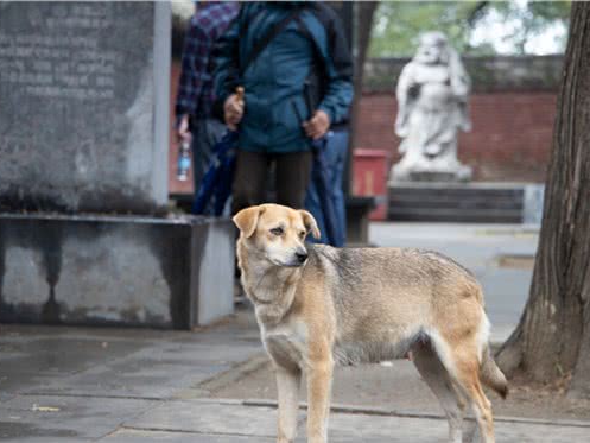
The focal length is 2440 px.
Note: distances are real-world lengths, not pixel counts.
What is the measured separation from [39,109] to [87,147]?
1.38 feet

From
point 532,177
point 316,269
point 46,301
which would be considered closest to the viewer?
point 316,269

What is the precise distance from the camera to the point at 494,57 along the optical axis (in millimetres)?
60236

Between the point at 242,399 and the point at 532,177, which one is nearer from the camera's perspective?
the point at 242,399

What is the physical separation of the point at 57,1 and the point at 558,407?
5.60 metres

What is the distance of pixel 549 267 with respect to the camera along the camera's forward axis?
42.5 feet

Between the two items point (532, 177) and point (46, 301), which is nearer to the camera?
point (46, 301)

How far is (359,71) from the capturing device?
33.3 metres

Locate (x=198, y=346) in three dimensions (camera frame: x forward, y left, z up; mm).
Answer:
(15089, 594, -770)

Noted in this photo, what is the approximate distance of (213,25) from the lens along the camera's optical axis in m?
20.1

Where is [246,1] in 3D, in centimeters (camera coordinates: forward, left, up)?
(1679, 33, 151)

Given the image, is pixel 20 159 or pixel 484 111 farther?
pixel 484 111

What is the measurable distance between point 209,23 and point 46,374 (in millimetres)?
7375

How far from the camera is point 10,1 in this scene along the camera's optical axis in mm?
16402

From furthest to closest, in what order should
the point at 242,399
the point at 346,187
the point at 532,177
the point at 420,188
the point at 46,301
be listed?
1. the point at 532,177
2. the point at 420,188
3. the point at 346,187
4. the point at 46,301
5. the point at 242,399

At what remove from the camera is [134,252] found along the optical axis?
1596cm

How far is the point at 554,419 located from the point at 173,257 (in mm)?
4729

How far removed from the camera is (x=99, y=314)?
16052 mm

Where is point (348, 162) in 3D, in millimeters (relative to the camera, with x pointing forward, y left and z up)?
(26810, -586, 652)

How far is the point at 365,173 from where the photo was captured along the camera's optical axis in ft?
147

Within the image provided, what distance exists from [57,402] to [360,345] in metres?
2.11

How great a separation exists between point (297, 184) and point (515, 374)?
3972 millimetres

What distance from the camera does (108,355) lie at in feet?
47.0
